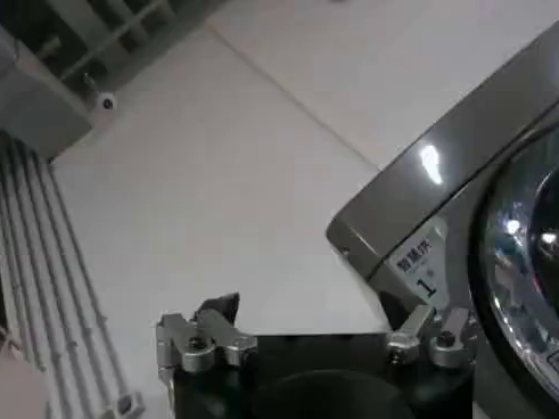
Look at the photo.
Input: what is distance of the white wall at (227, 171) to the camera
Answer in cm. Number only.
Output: 190.5
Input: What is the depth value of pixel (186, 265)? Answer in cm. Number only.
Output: 169.9
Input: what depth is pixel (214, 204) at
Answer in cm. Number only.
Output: 182.6
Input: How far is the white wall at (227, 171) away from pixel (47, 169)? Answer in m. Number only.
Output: 1.408
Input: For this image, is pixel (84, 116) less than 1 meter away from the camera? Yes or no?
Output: no
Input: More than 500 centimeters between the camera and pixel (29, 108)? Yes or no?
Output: no
